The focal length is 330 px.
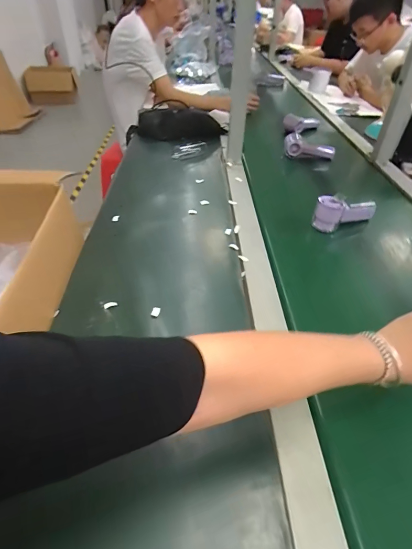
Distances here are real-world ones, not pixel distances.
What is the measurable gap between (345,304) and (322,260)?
12.0cm

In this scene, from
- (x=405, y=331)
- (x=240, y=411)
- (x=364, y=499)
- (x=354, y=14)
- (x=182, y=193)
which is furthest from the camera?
(x=354, y=14)

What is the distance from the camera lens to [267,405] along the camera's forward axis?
0.950 feet

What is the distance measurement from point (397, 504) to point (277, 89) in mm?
2078

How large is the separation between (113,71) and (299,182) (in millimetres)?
904

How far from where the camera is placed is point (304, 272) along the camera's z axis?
0.768m

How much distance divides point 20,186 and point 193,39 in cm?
190.4

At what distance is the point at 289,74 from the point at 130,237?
2.251m

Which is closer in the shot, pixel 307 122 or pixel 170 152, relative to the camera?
pixel 170 152

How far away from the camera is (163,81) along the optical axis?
1377 mm

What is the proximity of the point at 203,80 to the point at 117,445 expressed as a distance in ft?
6.892

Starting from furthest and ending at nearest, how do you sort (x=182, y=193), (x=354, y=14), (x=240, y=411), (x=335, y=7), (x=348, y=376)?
1. (x=335, y=7)
2. (x=354, y=14)
3. (x=182, y=193)
4. (x=348, y=376)
5. (x=240, y=411)

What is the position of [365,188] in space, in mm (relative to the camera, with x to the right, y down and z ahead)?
(548, -295, 1150)

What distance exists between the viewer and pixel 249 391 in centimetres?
26.9

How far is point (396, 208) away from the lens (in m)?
1.123

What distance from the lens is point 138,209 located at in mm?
778

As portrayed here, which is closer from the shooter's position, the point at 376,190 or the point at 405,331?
the point at 405,331

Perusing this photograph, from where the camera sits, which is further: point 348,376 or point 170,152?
point 170,152

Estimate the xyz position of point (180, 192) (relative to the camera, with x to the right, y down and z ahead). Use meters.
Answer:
(-0.065, -0.206, 0.846)

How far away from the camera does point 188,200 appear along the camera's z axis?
2.598 feet

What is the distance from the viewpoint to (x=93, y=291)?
698mm

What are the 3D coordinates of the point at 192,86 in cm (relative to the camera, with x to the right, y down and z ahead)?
(-7.9, -106.9, 193.1)

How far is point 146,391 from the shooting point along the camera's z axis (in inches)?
9.65
